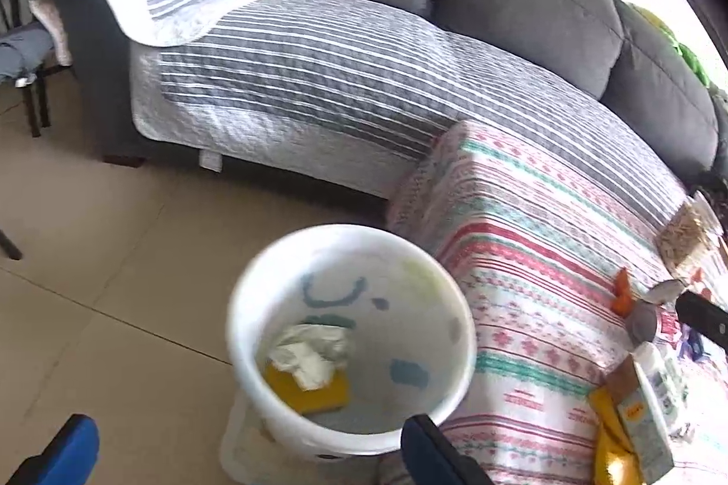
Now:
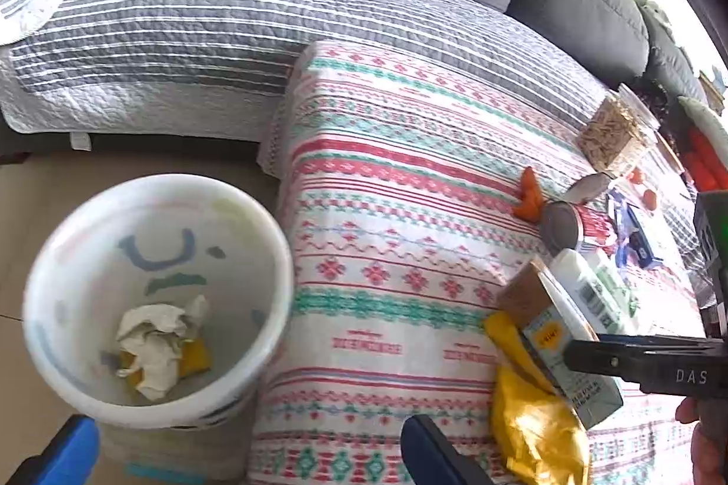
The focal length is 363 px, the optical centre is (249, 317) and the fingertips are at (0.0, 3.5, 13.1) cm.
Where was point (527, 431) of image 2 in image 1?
[614, 477]
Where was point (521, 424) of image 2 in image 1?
[611, 472]
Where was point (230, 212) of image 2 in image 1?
[415, 273]
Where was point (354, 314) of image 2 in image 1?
[517, 377]
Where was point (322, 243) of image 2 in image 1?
[495, 316]
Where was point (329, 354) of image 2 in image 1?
[502, 406]
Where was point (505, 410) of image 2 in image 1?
[605, 460]
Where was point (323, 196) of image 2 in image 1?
[492, 276]
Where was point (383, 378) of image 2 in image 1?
[533, 428]
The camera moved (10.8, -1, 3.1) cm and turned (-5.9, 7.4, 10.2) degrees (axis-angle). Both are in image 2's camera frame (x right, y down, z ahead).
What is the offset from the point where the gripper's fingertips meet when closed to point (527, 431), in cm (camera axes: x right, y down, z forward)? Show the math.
In image 1: (614, 477)
Lens distortion: too large to triangulate
Depth ≈ 15.1 cm
Right of the camera ≈ 15.6 cm
Down from the camera ≈ 6.4 cm
From the fingertips = (right, down, depth) - fingertips = (15.6, 6.4, 15.1) - (0.0, 3.5, 13.1) = (15.6, 2.9, 2.0) cm
Between the fingers? no
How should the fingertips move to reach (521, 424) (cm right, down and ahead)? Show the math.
In image 1: (611, 472)
Lens distortion: too large to triangulate
Depth ≈ 15.1 cm
Right of the camera ≈ 15.0 cm
Down from the camera ≈ 5.9 cm
From the fingertips = (right, down, depth) - fingertips = (15.0, 5.9, 15.1) - (0.0, 3.5, 13.1) = (15.0, 2.4, 2.0) cm
Between the fingers? no
